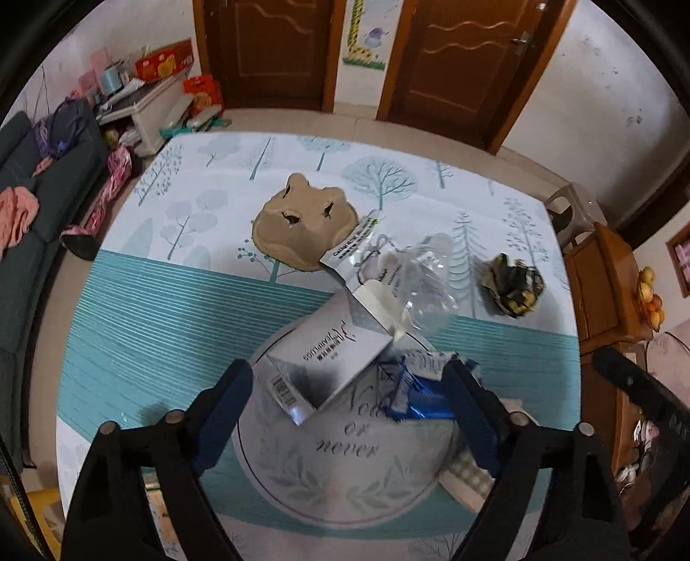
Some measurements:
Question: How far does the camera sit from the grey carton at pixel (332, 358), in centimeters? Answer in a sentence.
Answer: From the viewpoint of this photo, the grey carton at pixel (332, 358) is 19.9 centimeters away.

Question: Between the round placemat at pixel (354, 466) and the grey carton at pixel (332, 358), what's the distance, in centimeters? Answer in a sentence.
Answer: The estimated distance from the grey carton at pixel (332, 358) to the round placemat at pixel (354, 466) is 9.7 centimeters.

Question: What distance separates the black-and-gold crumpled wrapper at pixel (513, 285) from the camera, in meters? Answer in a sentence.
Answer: From the viewpoint of this photo, the black-and-gold crumpled wrapper at pixel (513, 285) is 0.218 meters away.

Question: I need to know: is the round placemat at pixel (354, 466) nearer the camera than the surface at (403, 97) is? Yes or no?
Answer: Yes

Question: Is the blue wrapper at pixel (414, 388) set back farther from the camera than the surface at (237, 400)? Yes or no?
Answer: Yes

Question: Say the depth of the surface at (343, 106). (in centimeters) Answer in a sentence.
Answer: Along the camera's viewing axis, the surface at (343, 106) is 142.6 centimeters out.

